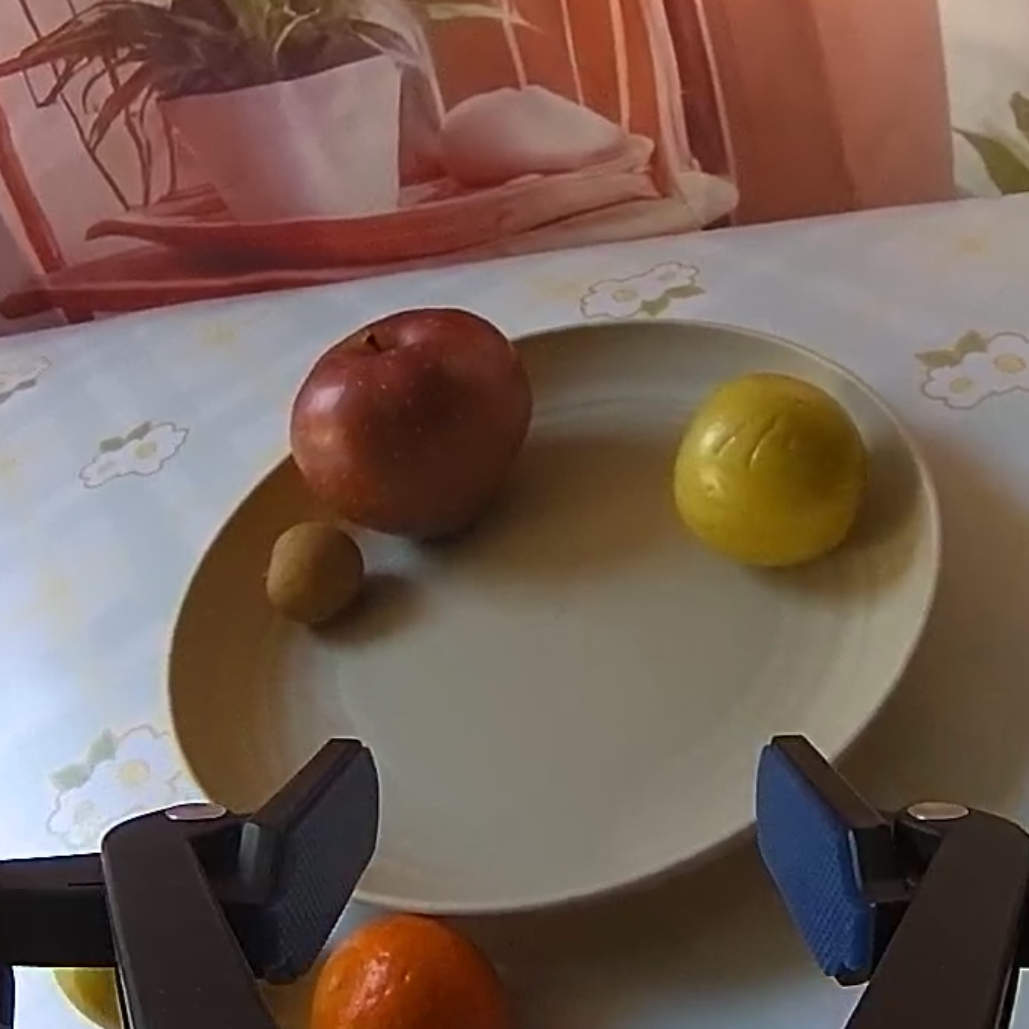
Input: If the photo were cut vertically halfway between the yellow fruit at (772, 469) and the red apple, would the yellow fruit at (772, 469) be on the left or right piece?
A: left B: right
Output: B: right
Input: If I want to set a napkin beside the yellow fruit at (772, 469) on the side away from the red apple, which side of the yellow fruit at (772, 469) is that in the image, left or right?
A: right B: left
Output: A: right
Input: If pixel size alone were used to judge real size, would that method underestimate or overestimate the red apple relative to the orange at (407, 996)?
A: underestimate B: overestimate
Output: A: underestimate
